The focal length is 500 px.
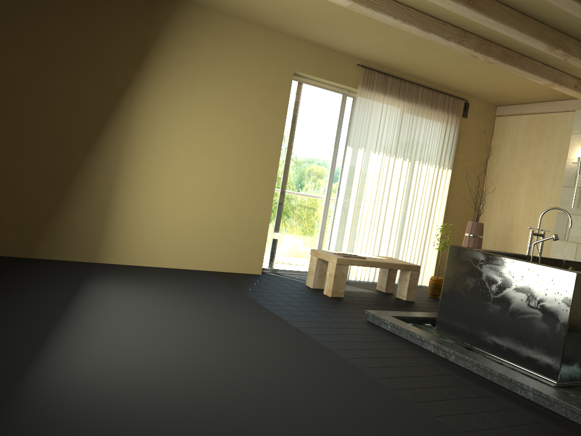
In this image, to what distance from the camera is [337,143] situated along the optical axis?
616 cm

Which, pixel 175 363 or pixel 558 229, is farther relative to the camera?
pixel 558 229

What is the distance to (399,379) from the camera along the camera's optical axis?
2.88m

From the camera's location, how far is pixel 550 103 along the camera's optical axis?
254 inches

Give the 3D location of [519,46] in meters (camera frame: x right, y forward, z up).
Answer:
(2.16, 4.74, 1.54)

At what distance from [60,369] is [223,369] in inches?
30.3

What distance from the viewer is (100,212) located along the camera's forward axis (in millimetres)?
4795

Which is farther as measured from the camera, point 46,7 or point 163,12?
point 163,12

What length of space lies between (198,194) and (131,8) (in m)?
1.88

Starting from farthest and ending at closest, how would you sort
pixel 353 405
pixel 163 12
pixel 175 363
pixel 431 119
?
1. pixel 431 119
2. pixel 163 12
3. pixel 175 363
4. pixel 353 405

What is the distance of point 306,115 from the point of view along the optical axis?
5928 millimetres

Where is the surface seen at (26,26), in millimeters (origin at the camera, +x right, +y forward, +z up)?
(-2284, 4352, 1585)

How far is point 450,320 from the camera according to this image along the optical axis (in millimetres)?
3958

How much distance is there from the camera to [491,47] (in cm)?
471

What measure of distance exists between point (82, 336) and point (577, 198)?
529cm

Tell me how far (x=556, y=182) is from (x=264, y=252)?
3.73 m

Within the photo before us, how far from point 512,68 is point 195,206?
346 cm

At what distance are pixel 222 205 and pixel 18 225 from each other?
6.32ft

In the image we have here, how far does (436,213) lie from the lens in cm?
676

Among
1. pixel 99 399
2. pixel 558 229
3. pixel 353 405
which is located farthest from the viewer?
pixel 558 229

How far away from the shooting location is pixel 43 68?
4447mm

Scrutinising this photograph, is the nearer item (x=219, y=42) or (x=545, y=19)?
(x=545, y=19)

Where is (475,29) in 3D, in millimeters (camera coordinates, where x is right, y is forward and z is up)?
(1650, 4480, 1612)
